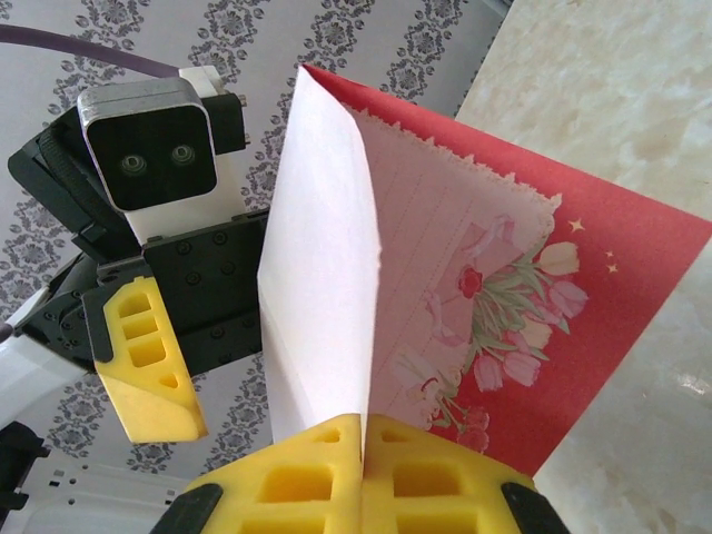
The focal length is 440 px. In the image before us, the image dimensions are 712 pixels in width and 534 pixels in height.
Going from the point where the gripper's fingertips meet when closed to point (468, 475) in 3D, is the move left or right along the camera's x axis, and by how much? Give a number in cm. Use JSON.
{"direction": "right", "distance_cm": 1.6}

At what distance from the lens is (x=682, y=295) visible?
28.3 centimetres

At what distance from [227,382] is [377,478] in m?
0.775

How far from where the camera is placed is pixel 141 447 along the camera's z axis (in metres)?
0.783

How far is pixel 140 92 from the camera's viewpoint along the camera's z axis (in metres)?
0.160

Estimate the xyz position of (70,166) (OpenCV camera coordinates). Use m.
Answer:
(-0.147, -0.054, 0.223)

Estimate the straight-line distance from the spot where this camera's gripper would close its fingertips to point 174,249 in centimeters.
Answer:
13.0

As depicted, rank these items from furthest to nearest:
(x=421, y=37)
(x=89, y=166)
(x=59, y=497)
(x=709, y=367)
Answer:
(x=421, y=37), (x=59, y=497), (x=709, y=367), (x=89, y=166)

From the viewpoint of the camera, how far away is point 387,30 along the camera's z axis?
0.663m

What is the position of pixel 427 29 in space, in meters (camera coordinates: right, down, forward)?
(0.112, -0.379, 0.679)

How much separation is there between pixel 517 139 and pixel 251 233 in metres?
0.401

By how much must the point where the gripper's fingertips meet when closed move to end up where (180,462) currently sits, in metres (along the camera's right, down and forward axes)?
(-0.330, 0.322, 0.721)

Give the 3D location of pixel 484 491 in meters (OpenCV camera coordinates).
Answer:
(0.018, 0.031, 0.061)

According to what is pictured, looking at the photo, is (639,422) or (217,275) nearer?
(217,275)

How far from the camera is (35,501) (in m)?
0.406

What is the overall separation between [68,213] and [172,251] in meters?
0.103

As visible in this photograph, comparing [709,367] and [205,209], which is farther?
[709,367]

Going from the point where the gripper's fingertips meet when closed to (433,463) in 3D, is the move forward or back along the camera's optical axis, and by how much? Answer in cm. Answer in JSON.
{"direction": "back", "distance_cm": 2.3}

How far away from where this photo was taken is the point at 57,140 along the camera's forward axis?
0.700 feet

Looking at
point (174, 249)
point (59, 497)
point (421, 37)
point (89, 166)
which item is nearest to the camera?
point (174, 249)

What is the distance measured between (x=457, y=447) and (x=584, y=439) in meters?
0.286

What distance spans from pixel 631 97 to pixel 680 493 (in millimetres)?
311

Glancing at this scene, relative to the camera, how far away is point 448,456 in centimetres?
7.1

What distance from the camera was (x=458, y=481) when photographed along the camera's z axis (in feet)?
0.219

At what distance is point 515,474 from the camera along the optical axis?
0.217 feet

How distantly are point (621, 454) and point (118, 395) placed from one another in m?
0.297
